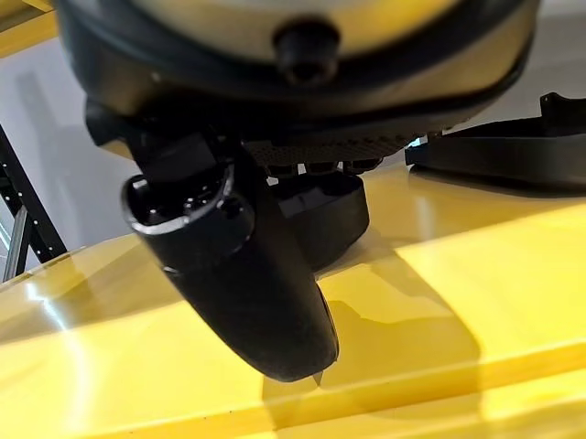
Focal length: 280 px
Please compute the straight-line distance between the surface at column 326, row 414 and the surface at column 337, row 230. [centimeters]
About 10.5 cm, straight-line.
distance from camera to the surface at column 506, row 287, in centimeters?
The depth is 12.0 cm.
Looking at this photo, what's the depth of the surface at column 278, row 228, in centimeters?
Estimated at 6.2 cm.
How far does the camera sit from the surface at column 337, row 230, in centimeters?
Roughly 17.7 cm.
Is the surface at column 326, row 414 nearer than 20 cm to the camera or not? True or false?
true
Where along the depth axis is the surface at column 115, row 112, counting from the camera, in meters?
Estimated at 0.055 m.
